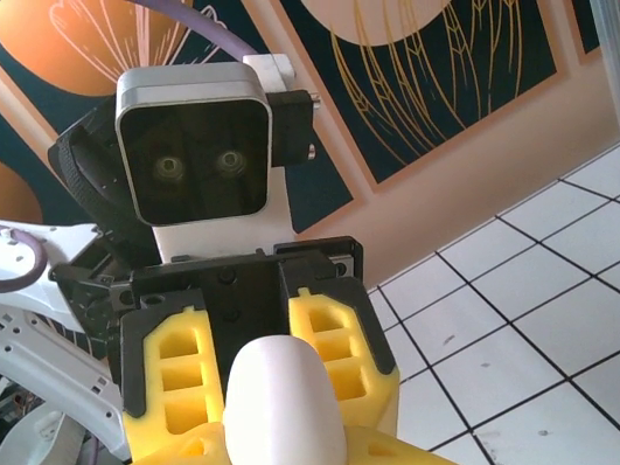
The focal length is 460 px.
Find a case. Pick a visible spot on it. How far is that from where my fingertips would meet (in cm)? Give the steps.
Where the fingertips would meet: pixel (291, 455), depth ≈ 9.3 cm
Case: pixel (284, 432), depth ≈ 7.3 cm
Ahead = object depth − fingertip depth = 7.3 − 9.3 = -2.0 cm
Right of the fingertips ≈ -0.2 cm
Down from the fingertips ≈ -1.1 cm
Straight-line distance = √(ahead² + right² + down²) = √((-2.0)² + (-0.2)² + (-1.1)²) = 2.3 cm
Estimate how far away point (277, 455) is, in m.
0.071
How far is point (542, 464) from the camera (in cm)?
37.7
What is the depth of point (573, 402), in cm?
40.2
